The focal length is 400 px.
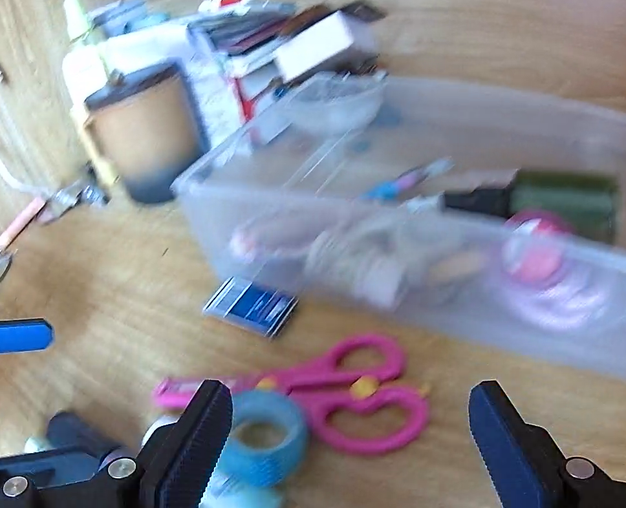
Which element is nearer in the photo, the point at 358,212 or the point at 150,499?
the point at 150,499

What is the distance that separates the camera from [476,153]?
0.268 m

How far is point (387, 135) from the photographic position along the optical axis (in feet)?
0.974

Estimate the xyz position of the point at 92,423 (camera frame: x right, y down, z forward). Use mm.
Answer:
(-125, 90, 184)

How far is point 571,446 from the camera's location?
12.9 centimetres

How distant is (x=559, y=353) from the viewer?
157 mm

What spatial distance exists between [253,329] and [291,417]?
0.066 meters

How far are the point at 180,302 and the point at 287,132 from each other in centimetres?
13.5

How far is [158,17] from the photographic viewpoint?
42.1cm

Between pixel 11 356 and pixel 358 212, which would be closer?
pixel 358 212

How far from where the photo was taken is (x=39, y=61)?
360 millimetres

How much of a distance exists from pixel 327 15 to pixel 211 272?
0.239 m

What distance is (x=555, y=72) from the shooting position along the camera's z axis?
284 mm

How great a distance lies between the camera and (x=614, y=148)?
0.207m

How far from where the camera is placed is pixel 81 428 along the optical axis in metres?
0.156

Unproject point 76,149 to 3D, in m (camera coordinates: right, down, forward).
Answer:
(-0.311, -0.141, 0.446)

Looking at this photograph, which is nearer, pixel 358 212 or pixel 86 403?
pixel 358 212

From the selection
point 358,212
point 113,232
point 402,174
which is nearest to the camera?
point 358,212

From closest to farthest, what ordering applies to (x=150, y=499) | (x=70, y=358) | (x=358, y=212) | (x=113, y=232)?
(x=150, y=499), (x=358, y=212), (x=70, y=358), (x=113, y=232)

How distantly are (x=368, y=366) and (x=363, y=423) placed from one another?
30mm

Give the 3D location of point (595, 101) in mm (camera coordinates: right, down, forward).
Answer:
(252, -148, 279)

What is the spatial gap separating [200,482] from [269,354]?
0.120 m

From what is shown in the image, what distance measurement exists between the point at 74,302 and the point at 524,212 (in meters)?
0.303
